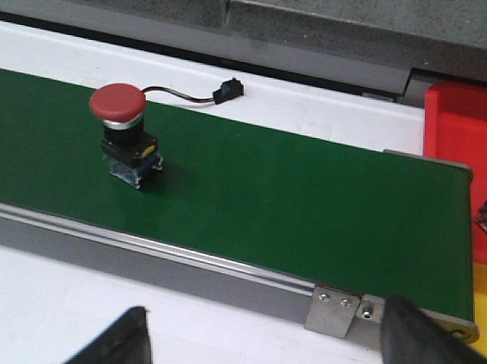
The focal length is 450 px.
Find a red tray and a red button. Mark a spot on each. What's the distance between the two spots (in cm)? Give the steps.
Red tray: at (485, 129), depth ≈ 53.1 cm
Red button: at (117, 102), depth ≈ 32.6 cm
Difference in the image plane ≈ 36.0 cm
Depth difference = 53.1 − 32.6 = 20.5 cm
Distance = √(difference in the image plane² + depth difference²) = √(36.0² + 20.5²) = 41.4 cm
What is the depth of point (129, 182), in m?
0.369
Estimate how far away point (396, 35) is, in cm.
49.1
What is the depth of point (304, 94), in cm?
55.6
